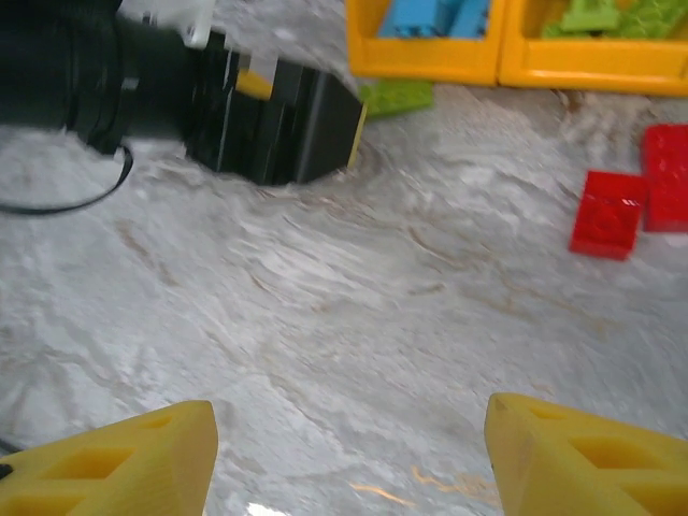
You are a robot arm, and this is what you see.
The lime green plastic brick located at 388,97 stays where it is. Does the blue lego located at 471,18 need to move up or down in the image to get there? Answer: down
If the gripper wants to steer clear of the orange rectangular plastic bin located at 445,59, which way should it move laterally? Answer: left
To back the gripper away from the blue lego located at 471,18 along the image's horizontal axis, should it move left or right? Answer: left
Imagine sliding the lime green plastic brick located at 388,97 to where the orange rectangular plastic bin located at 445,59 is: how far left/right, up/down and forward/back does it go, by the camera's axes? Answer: 3.7cm right, 1.1cm up and 4.3cm back
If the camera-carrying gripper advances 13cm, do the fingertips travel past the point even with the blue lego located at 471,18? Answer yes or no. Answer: no
